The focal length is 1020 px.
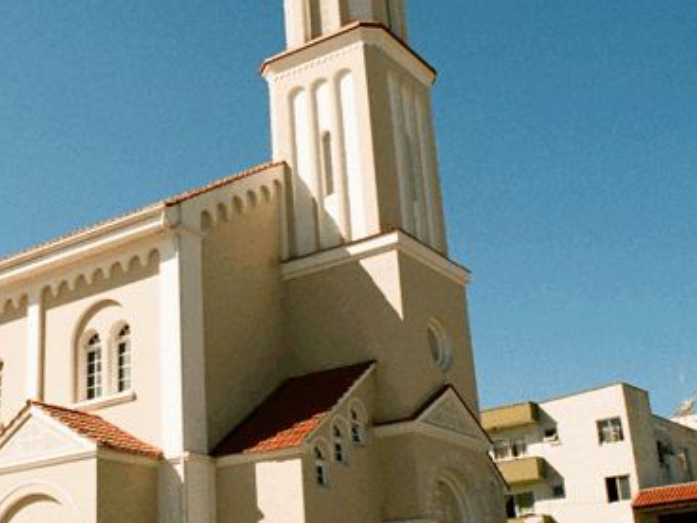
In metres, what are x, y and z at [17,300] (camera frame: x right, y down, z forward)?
(-8.02, 0.95, 24.03)

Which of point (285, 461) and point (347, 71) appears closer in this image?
point (285, 461)

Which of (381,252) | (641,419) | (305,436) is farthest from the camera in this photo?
(641,419)

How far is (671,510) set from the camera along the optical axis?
147ft

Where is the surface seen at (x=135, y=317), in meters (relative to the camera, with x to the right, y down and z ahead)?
(-4.63, 1.22, 21.78)

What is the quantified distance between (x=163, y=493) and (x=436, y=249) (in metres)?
9.36

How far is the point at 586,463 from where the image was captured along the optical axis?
4989 centimetres

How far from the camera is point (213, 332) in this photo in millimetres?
21704

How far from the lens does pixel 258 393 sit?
2271 centimetres

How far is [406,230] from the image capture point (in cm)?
2429

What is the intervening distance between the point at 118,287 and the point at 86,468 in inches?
182

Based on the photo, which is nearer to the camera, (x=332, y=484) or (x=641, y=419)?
(x=332, y=484)

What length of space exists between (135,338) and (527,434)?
34.1 m

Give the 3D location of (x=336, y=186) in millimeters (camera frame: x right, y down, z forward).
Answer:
(-352, -1777, 24540)

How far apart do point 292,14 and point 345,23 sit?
159 cm

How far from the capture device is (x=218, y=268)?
22.3 metres

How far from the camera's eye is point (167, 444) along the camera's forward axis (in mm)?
20484

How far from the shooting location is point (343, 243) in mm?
23895

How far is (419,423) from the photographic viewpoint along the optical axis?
2182 centimetres

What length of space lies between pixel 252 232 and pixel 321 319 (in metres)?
2.56

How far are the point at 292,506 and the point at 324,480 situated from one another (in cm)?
107

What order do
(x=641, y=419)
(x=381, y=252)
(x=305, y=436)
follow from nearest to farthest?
(x=305, y=436) < (x=381, y=252) < (x=641, y=419)
